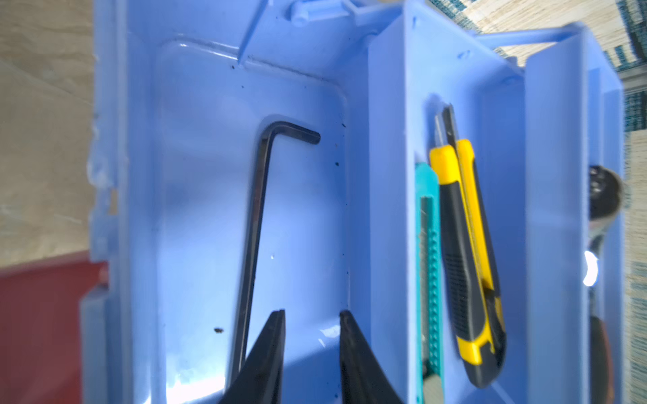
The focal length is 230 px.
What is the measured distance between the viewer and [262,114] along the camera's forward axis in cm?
15.7

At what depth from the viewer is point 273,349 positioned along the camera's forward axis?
7.2 centimetres

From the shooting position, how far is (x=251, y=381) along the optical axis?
61 mm

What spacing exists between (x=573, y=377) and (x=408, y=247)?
0.368 feet

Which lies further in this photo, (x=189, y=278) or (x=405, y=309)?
(x=189, y=278)

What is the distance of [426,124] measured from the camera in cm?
13.0

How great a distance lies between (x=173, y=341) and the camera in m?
0.130

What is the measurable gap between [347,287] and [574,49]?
0.615 feet

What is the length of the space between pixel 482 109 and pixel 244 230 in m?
0.180

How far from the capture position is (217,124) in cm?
14.2

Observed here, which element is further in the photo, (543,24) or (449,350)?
(543,24)

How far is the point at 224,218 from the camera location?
145 mm

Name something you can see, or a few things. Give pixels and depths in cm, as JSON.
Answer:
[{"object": "tool kit", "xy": [195, 167], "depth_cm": 13.6}, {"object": "black hex key", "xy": [257, 216], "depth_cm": 15.3}]

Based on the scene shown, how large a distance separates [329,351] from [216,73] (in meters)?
0.211

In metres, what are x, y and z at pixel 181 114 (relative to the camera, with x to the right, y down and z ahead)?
(-0.075, -0.044, 0.132)

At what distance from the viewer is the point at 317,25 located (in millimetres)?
117

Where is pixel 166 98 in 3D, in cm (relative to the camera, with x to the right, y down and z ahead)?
(-8.2, -5.1, 12.8)

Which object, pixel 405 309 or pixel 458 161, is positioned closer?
pixel 405 309
